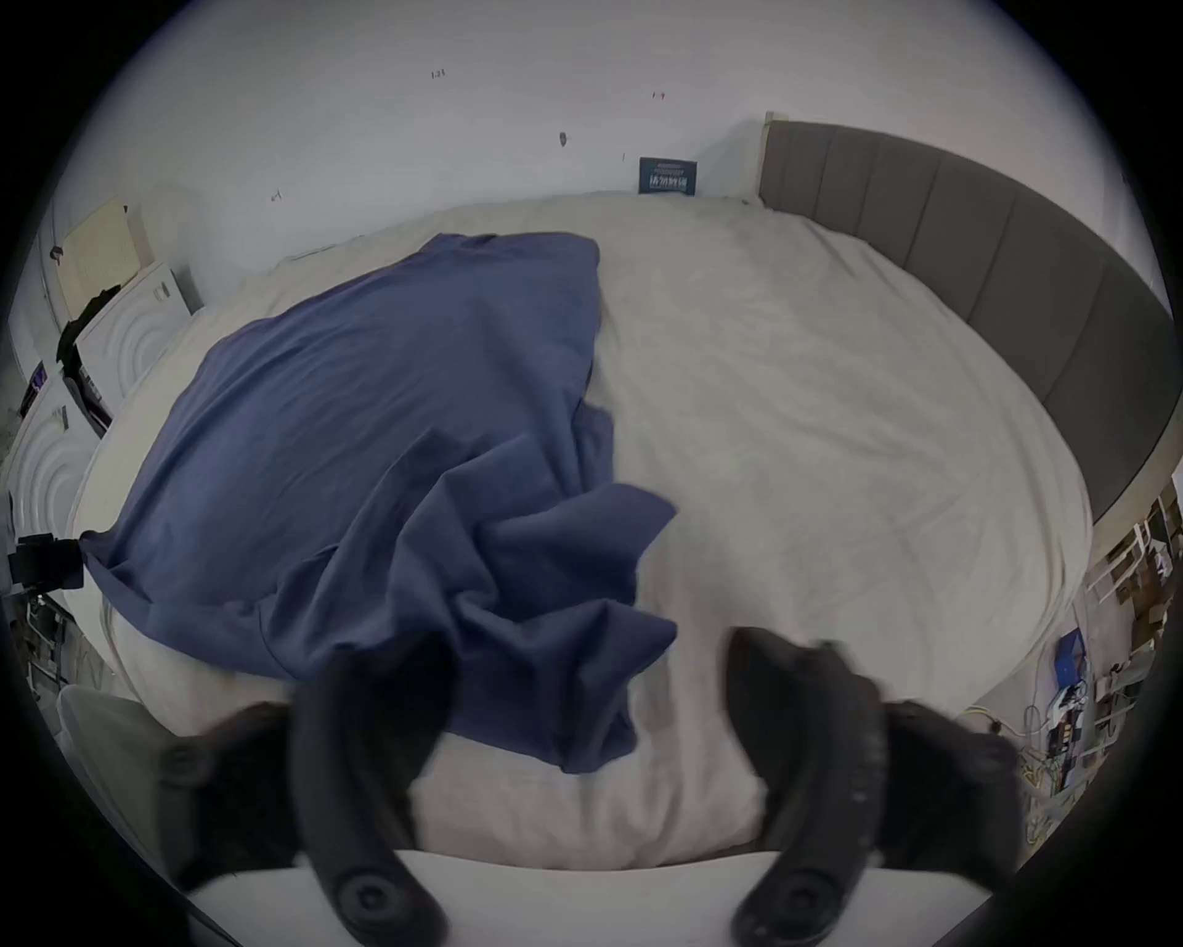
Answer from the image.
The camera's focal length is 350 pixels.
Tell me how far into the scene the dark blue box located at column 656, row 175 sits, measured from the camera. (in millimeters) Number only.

789

